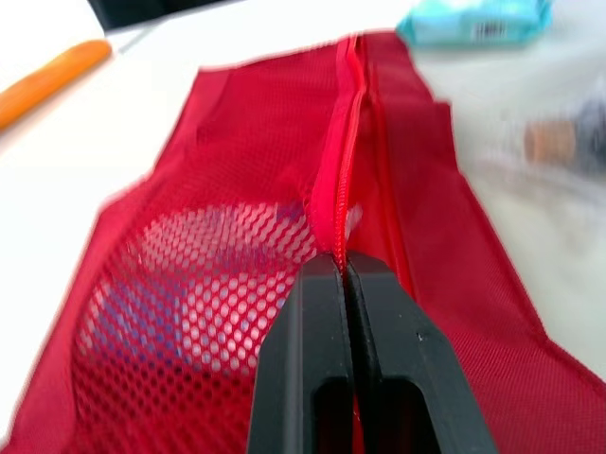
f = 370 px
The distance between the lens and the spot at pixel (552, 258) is 0.129 m.
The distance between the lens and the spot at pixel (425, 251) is 0.131 m.
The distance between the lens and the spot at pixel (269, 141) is 0.171 m.
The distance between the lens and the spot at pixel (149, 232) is 0.143 m.
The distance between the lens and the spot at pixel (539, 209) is 0.146 m.
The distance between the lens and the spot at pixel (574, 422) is 0.095 m.
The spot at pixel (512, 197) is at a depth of 0.152 m.
